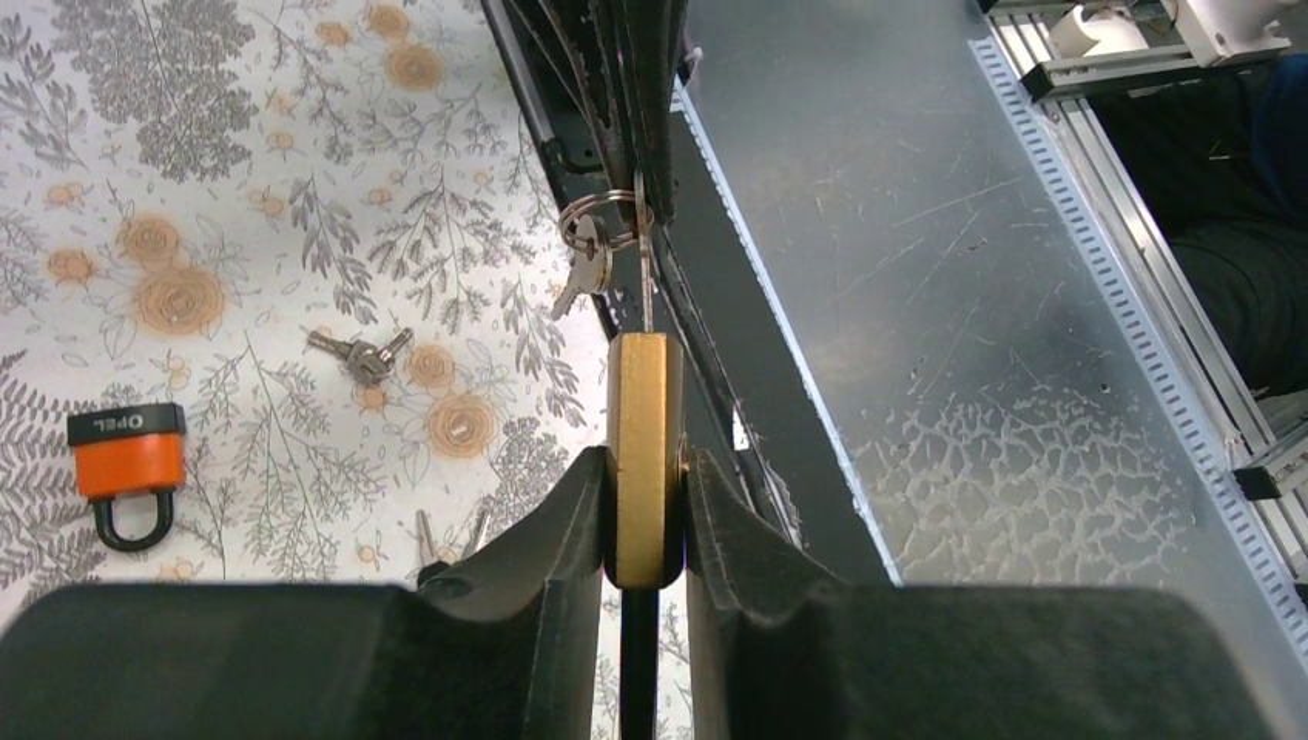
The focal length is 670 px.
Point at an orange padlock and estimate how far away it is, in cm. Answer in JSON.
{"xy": [124, 440], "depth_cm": 32.9}
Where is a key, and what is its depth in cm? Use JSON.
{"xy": [593, 265], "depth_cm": 16.6}
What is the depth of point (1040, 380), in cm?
55.6
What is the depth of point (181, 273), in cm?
37.9
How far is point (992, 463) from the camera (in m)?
0.515
